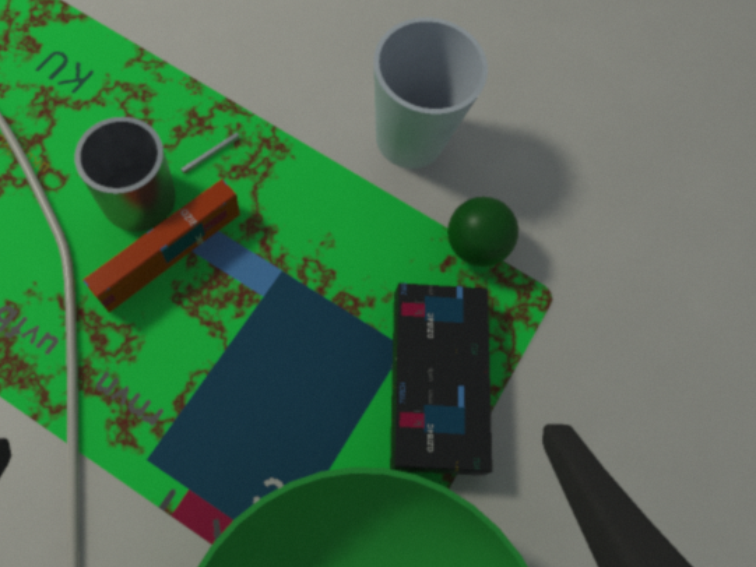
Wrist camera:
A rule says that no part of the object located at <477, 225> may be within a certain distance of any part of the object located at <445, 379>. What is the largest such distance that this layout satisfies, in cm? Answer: 1.5 centimetres
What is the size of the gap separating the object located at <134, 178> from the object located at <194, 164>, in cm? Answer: 0.9 centimetres
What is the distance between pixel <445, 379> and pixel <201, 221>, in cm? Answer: 16.8 centimetres
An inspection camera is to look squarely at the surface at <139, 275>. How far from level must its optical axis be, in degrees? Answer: 1 degree
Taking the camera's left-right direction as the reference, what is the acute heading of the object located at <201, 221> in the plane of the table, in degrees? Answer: 43 degrees
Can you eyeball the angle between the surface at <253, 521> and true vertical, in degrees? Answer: 19 degrees
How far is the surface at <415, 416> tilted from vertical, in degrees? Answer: 90 degrees
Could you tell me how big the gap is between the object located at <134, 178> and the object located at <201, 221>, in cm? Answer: 1.3 centimetres
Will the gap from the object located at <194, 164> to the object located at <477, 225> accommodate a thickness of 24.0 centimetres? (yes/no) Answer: no
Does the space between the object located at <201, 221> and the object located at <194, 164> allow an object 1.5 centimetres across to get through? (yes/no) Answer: yes
